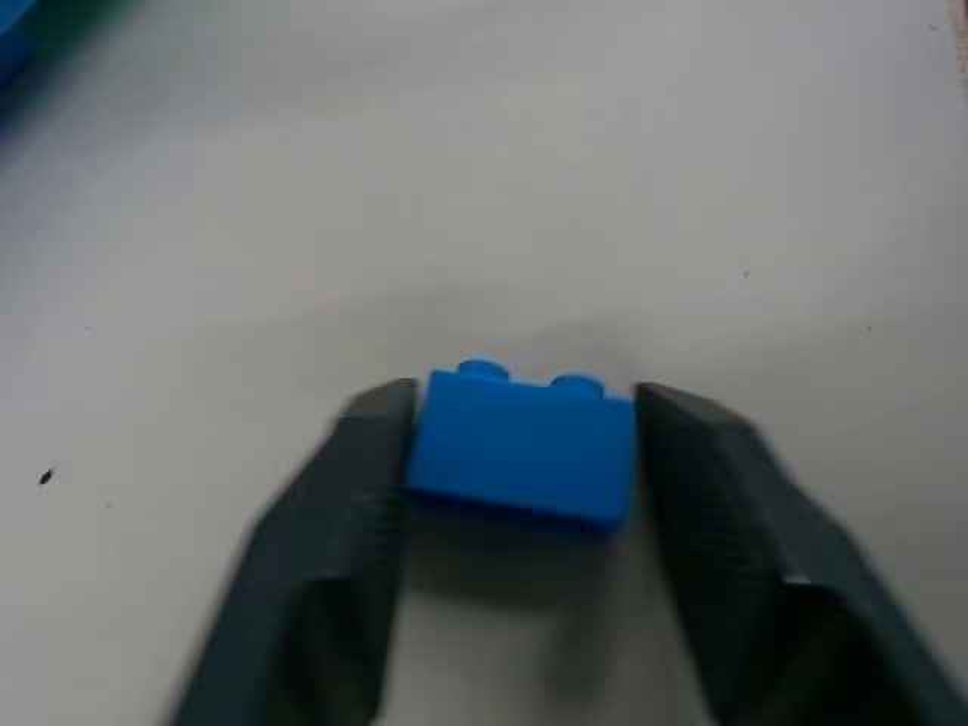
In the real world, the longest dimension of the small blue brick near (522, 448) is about 3.2 cm.
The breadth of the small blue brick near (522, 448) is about 2.0 cm.
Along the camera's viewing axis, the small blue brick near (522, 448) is 8.9 cm out.
